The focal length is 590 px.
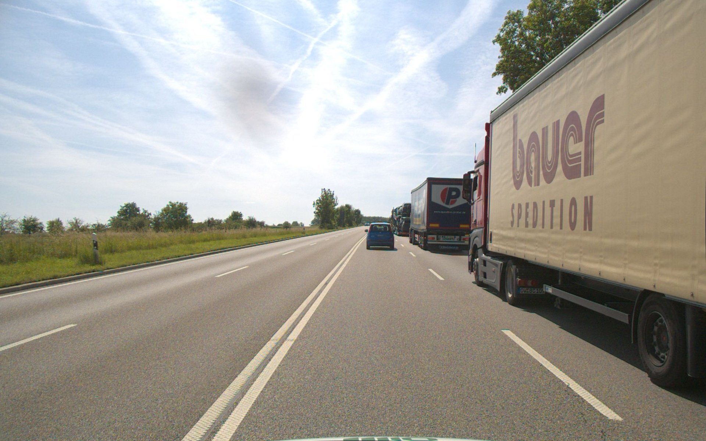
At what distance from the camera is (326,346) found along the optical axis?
746 centimetres

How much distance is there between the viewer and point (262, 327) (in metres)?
8.83

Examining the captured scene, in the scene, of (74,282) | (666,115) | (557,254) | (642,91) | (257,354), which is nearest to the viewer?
(666,115)

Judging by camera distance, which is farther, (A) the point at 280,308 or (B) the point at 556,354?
(A) the point at 280,308

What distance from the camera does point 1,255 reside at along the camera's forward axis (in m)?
16.3

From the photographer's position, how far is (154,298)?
1201cm

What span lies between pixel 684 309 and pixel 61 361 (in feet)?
21.1

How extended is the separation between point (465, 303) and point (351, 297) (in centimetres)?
236

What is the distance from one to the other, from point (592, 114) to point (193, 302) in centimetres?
784

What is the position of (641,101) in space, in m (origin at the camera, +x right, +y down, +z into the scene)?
(3.00, -1.16, 6.31)

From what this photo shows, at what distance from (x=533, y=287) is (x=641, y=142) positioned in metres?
4.86

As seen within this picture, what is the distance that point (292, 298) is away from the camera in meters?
12.1

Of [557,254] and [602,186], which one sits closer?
[602,186]

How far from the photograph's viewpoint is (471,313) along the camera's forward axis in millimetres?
10439

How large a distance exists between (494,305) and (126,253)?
16807mm

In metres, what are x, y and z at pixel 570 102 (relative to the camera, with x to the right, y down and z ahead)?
(3.03, -1.56, 8.49)

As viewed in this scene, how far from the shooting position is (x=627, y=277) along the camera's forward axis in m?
6.54

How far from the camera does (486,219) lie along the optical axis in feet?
46.9

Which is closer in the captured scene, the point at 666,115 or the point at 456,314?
the point at 666,115

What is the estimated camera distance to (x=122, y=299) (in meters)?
12.0

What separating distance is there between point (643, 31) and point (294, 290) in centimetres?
947

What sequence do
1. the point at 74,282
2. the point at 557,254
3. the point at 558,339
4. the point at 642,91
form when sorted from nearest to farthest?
1. the point at 642,91
2. the point at 558,339
3. the point at 557,254
4. the point at 74,282

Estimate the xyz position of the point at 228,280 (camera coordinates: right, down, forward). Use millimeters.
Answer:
(-3486, 1627, 15886)
